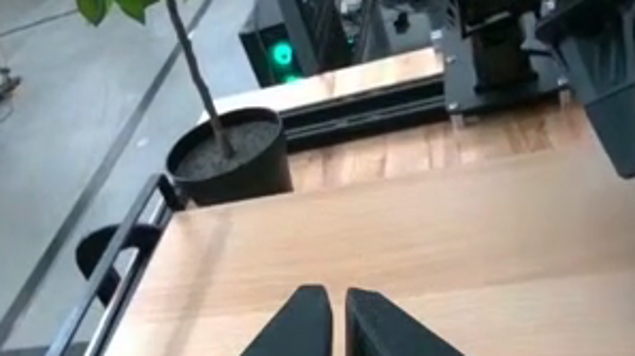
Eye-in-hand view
Can you tell how far point column 7, row 56 is from the camera? Report lengths in inches. Answer: Point column 7, row 56 sits 188.1 inches from the camera.
Compute the depth of point column 7, row 329 in camera coordinates. Report lengths in inches. Answer: The scene depth at point column 7, row 329 is 87.6 inches.
Is it point column 299, row 303 or point column 506, row 92 that's closer to the camera? Answer: From the camera's viewpoint, the closer of point column 299, row 303 and point column 506, row 92 is point column 299, row 303.
Identify the one closer to the camera: point column 550, row 88 or point column 226, row 62. Answer: Of the two, point column 550, row 88 and point column 226, row 62, the one nearest the camera is point column 550, row 88.
